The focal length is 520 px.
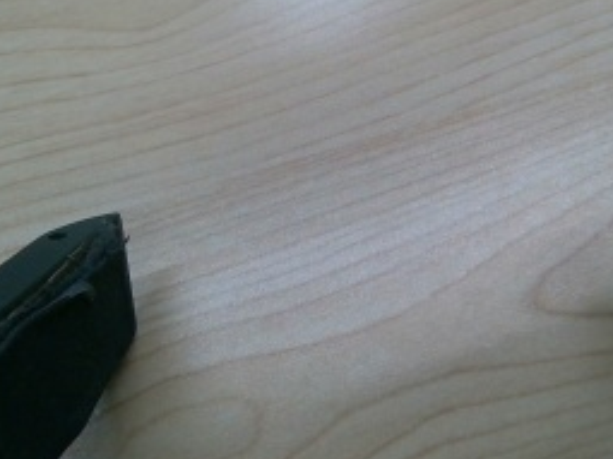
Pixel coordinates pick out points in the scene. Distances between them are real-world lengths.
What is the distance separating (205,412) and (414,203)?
0.184ft

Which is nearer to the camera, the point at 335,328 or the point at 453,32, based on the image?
the point at 335,328

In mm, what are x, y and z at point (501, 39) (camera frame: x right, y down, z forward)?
(46, -45, 121)

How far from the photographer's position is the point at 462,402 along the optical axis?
89 millimetres

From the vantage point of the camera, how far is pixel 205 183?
11.0 centimetres

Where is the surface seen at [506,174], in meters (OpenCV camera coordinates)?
(0.042, -0.012, 0.107)

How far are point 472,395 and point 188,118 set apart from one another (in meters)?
0.08

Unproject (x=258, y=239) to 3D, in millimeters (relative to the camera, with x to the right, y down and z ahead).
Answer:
(-9, 2, 104)

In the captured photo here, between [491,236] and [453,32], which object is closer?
[491,236]

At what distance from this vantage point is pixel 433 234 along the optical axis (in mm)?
102

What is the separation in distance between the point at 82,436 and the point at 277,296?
41 mm

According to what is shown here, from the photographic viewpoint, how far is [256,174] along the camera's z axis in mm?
110

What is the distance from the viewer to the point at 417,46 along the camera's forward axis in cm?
12.2

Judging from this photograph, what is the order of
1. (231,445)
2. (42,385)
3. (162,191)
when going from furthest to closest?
(162,191) > (231,445) > (42,385)

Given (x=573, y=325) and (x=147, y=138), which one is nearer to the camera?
(x=573, y=325)

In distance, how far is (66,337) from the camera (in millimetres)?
70

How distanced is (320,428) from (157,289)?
0.132 ft

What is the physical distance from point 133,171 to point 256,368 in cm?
5.0

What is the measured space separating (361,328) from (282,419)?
0.02 m

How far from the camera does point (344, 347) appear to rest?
9.5 centimetres

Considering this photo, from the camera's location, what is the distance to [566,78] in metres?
0.12

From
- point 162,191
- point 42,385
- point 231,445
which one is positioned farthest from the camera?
point 162,191

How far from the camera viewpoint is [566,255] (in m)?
0.10
